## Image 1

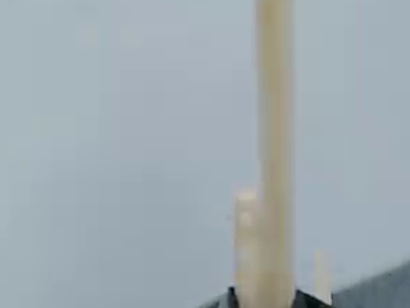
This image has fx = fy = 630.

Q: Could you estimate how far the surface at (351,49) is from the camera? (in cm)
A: around 44.4 centimeters
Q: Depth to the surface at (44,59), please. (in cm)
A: around 35.4 centimeters
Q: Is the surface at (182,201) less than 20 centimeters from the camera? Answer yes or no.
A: no
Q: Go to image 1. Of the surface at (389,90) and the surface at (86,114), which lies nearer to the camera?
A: the surface at (86,114)
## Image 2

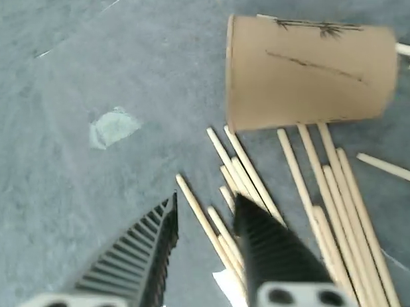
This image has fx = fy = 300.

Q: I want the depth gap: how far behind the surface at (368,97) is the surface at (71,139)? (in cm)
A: around 11.3 centimeters
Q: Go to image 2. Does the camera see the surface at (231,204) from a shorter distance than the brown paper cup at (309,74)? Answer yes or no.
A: no
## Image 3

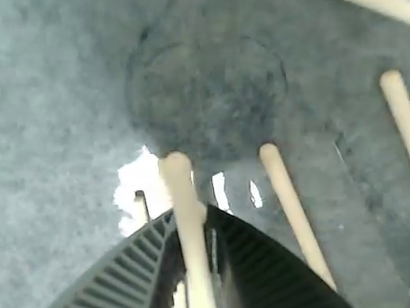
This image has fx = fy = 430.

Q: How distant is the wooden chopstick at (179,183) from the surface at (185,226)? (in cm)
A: around 1.4 centimeters
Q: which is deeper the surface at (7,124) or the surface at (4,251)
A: the surface at (4,251)
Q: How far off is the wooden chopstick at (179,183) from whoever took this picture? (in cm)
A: around 12.7 centimeters
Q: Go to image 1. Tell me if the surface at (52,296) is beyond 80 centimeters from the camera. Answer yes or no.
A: no
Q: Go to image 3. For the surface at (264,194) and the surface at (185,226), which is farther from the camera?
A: the surface at (264,194)
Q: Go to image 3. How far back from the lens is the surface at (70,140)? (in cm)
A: around 13.5 centimeters
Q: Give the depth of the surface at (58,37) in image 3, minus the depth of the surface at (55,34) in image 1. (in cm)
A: -23.1 centimeters
